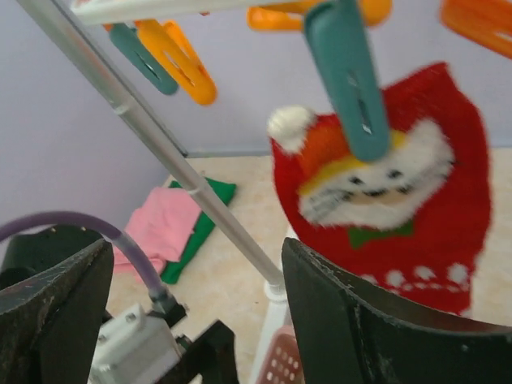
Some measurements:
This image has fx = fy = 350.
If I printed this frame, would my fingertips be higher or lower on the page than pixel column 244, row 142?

Lower.

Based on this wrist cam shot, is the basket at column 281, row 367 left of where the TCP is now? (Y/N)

N.

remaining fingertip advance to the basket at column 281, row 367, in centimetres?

Approximately 3 cm.

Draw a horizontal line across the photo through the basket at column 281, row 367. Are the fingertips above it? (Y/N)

Y.

